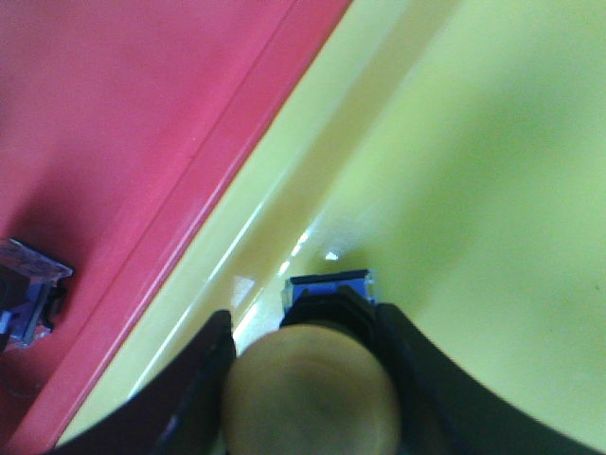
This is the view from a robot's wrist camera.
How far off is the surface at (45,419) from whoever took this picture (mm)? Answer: about 161 millimetres
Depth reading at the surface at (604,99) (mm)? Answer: about 156 millimetres
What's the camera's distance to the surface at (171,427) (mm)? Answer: about 67 millimetres
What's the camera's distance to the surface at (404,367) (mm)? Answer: about 86 millimetres
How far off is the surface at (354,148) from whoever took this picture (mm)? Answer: about 169 millimetres
